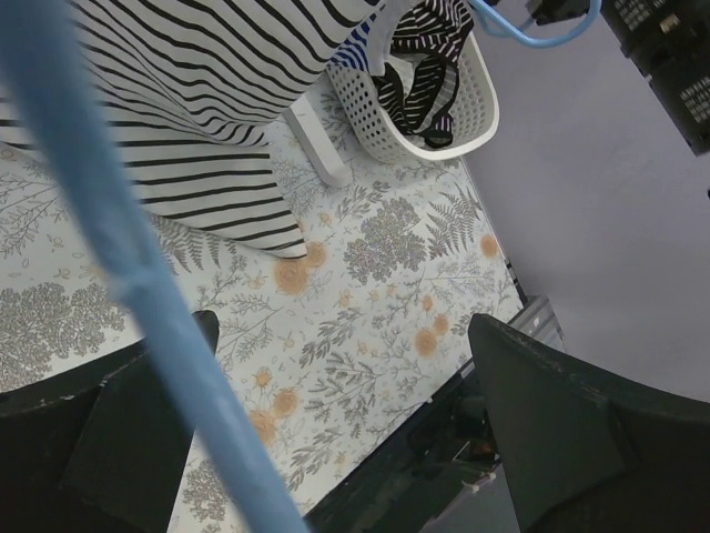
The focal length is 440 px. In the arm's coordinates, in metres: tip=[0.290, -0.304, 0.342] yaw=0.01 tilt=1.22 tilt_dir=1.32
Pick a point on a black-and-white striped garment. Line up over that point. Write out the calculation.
Black-and-white striped garment: pixel (191, 74)
Where the gripper would land: (146, 361)
Gap right in the picture ≈ -0.028 m (measured in the arm's xy plane; from this camera angle, the point appears right of the landing spot)
Gap up in the picture ≈ 0.179 m
Picture right, in the arm's axes = (cos(yaw), sin(yaw)) = (cos(0.01), sin(0.01)) = (1.000, 0.010)
Picture up, in the arm's axes = (-sin(yaw), cos(yaw)) = (-0.010, 1.000)
Move = gap right * picture right + gap up * picture up = -0.028 * (1.000, 0.010) + 0.179 * (-0.010, 1.000) = (-0.030, 0.179) m
Goal = tip + move = (0.290, -0.304) + (-0.030, 0.179) = (0.260, -0.125) m
Distance to move = sqrt((-0.030)^2 + 0.179^2) = 0.181 m
Lined up already (within 0.02 m)? 0.181 >= 0.02, so no
